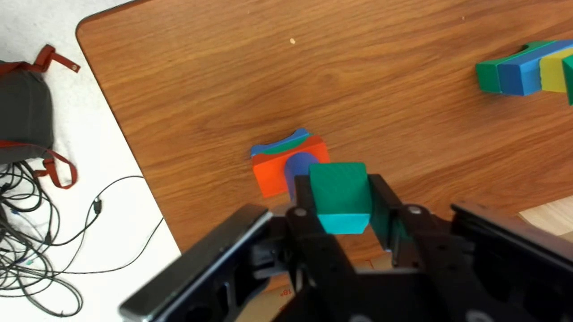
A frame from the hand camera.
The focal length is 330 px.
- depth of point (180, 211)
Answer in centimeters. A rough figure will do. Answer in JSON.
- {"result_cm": 35}
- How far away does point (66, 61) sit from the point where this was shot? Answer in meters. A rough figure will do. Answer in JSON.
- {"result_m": 0.98}
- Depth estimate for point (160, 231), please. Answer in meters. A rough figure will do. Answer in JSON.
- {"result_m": 1.17}
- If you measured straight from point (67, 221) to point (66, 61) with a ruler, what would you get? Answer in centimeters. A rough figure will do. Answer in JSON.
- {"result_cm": 54}
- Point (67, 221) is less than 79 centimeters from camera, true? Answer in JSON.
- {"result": false}
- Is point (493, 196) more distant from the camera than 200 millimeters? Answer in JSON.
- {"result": true}
